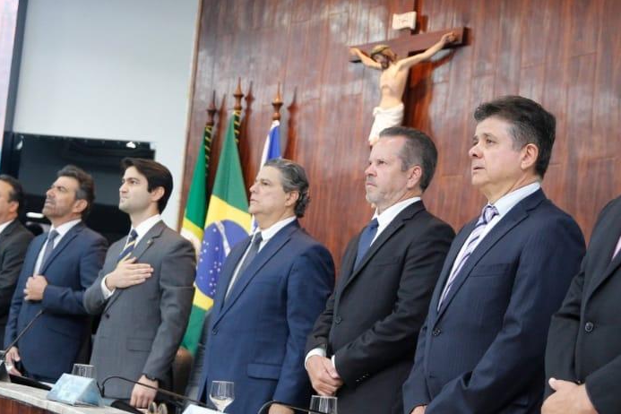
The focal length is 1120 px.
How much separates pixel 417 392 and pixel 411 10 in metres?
3.03

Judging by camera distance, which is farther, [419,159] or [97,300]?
[97,300]

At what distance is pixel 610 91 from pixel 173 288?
184 cm

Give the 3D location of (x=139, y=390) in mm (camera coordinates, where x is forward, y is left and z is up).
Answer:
(3847, 596, -638)

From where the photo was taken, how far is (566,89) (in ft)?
15.0

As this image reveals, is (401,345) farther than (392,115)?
No

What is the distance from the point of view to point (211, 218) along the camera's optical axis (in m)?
6.13

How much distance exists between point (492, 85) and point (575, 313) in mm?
2776

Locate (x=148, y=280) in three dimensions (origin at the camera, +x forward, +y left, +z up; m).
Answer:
(4.19, 0.61, -0.28)

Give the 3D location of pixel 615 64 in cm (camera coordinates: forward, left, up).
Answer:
(439, -117, 55)

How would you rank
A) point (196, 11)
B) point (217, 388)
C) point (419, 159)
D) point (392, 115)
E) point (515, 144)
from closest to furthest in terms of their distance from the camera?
point (217, 388)
point (515, 144)
point (419, 159)
point (392, 115)
point (196, 11)

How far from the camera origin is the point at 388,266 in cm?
330

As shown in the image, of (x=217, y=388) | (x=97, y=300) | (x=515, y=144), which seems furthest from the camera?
(x=97, y=300)

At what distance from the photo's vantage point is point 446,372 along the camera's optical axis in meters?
2.69

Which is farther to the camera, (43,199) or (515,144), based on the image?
(43,199)

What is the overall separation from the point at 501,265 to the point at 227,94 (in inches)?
157

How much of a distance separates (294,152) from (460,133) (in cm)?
120

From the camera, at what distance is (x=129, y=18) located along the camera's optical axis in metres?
8.09

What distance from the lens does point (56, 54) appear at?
806 cm

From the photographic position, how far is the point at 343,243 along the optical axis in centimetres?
562

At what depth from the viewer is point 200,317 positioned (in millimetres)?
5907

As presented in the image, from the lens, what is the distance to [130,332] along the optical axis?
4149 millimetres

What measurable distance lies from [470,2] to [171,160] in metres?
3.33
